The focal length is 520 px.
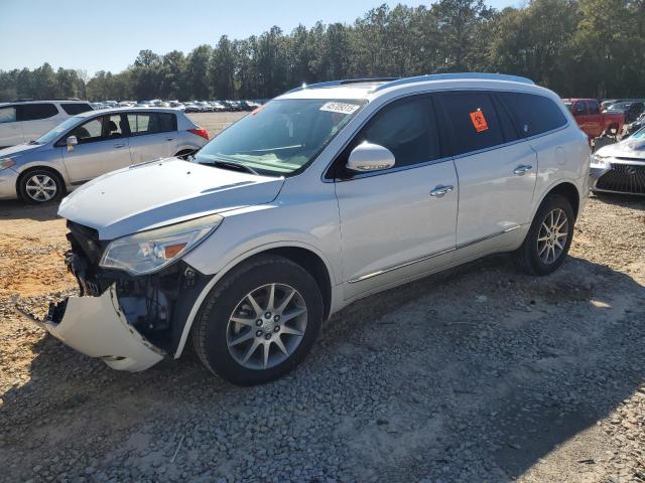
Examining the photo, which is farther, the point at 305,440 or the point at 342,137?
the point at 342,137

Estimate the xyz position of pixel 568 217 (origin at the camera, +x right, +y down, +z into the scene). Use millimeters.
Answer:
(2455, -236, 5184)

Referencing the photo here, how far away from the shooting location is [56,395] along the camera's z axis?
3211 mm

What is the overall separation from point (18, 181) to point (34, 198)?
14.8 inches

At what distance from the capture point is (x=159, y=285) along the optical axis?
2.95 m

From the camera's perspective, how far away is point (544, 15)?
2645 inches

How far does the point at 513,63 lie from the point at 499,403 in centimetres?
7599

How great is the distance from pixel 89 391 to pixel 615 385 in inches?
130

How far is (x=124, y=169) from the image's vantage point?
4078mm

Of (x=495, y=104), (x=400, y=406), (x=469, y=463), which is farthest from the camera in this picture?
(x=495, y=104)

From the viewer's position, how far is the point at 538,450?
2723 mm

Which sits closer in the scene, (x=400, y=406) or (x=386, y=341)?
(x=400, y=406)

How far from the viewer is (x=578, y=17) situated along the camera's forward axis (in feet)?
217

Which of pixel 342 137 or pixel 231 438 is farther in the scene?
pixel 342 137

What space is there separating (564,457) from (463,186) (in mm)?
2062

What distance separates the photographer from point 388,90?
3834mm

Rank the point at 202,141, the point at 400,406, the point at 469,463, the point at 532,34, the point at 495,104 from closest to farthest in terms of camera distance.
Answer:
the point at 469,463 → the point at 400,406 → the point at 495,104 → the point at 202,141 → the point at 532,34

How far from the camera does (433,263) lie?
160 inches

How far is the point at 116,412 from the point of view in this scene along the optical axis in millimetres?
3062

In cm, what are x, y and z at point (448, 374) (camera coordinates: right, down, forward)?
(83, 88, 343)

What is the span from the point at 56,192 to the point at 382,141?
24.7ft

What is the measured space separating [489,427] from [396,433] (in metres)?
0.53

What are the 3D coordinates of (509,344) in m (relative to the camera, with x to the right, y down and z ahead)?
(1.37, 0.76, 3.82)
